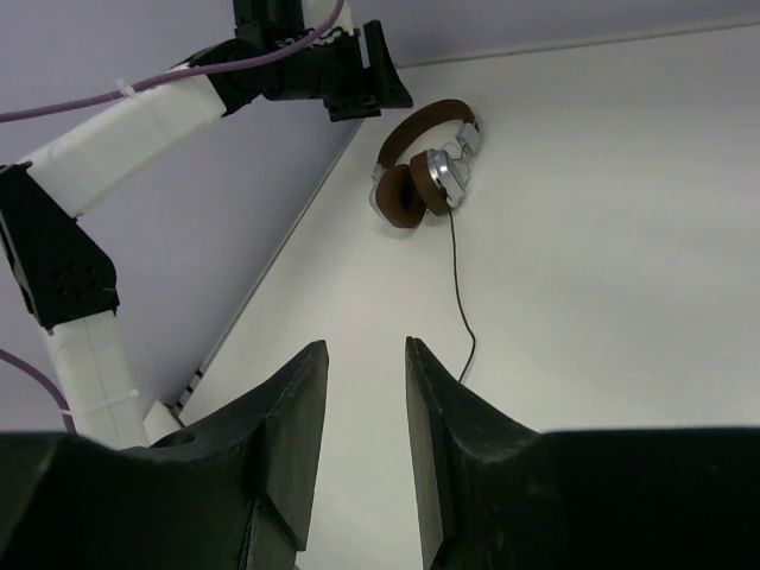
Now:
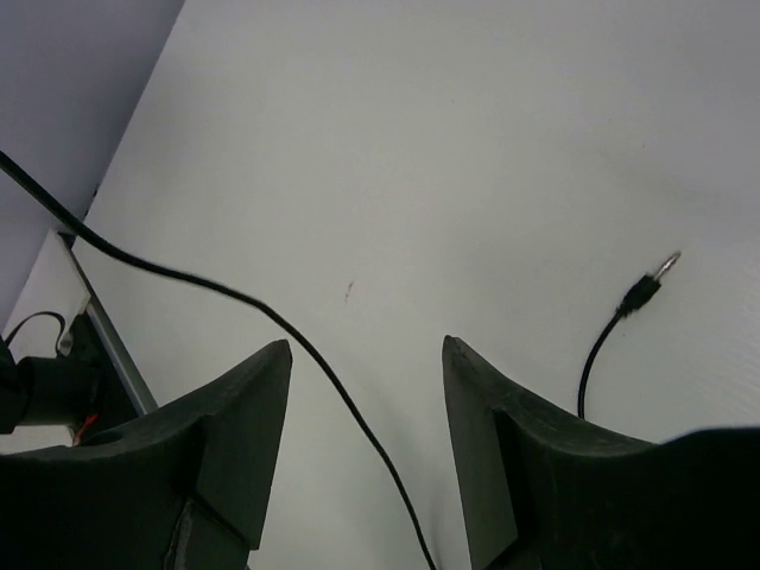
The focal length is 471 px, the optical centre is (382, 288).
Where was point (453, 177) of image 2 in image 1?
[508, 369]
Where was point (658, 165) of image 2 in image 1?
[628, 365]
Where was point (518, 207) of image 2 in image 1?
[552, 388]
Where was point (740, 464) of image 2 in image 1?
on the gripper
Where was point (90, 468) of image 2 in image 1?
on the gripper
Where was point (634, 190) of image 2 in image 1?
[618, 379]
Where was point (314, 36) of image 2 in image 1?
[399, 274]
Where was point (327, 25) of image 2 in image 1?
[408, 269]
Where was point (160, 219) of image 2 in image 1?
hidden
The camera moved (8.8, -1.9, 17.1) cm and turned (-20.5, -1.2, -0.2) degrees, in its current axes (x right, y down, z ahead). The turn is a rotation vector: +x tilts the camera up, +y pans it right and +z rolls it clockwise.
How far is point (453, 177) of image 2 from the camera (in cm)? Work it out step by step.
Match in image 1: (508, 369)
Lens distortion: small
Corrected for the turn = (508, 369) rotated by (20.5, 1.2, 0.2) degrees = (519, 199)
Parallax in x = 519 − 453 = 66 px
Pixels from centre = 519 − 382 = 137 px
Depth = (focal length × move right − pixels from centre × move ahead) / parallax = (471 × 8.8 − 137 × 17.1) / 66 = (4144.8 − 2342.7) / 66 = 1802.1 / 66 = 27.3 cm
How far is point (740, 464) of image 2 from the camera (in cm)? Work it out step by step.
Match in image 1: it moves with the camera, so can't triangulate
Depth ≈ 3.2 cm
